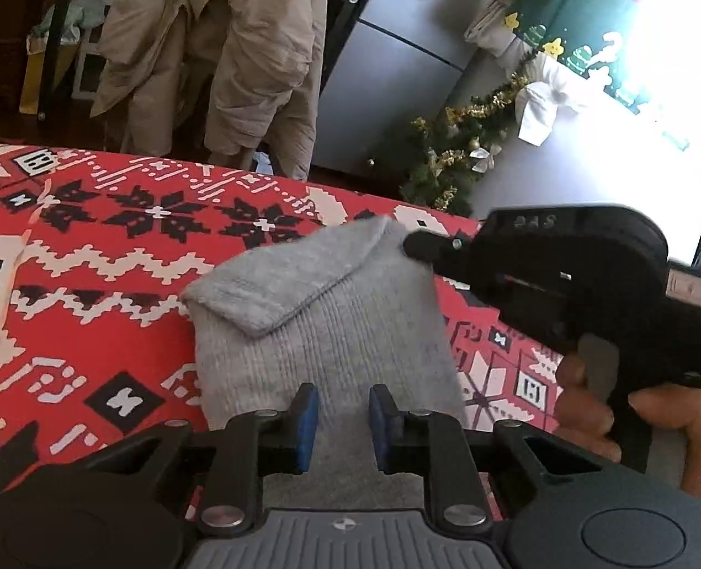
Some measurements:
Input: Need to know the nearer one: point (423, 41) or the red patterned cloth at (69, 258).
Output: The red patterned cloth at (69, 258) is in front.
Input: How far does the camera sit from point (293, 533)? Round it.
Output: Around 2 in.
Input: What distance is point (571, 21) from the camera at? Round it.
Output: 36 in.
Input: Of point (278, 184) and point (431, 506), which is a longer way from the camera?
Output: Point (278, 184) sits farther back.
